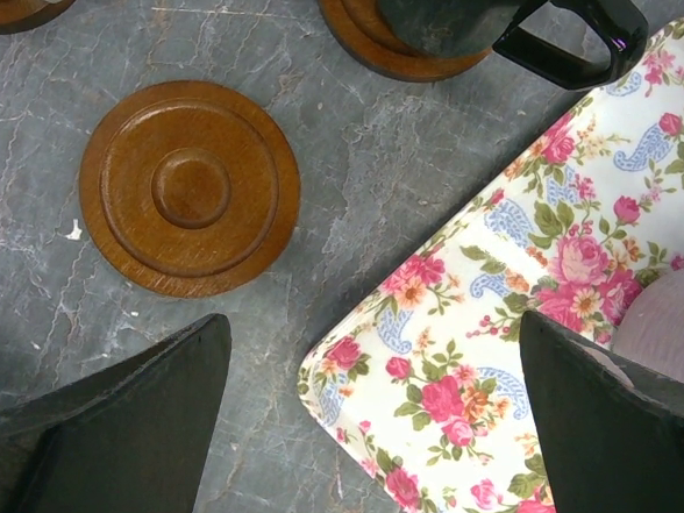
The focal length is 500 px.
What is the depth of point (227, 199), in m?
0.259
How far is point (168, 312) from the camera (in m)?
0.267
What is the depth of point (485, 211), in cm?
27.4
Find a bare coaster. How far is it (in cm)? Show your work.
Position in the image: (190, 189)
Opposite edges: (80, 189), (299, 189)
Span in pixels = 299 - 80 = 219 px
Real span ~ 10.8 cm
Depth = focal length * real span / span in pixels = 500 * 10.8 / 219 = 24.7 cm
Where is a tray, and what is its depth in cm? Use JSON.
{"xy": [577, 248], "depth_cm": 27.9}
